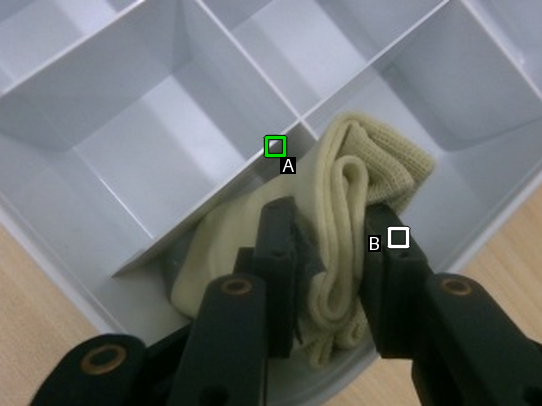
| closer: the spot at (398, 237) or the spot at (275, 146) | The spot at (398, 237). |
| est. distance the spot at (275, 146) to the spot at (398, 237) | 6 cm. |
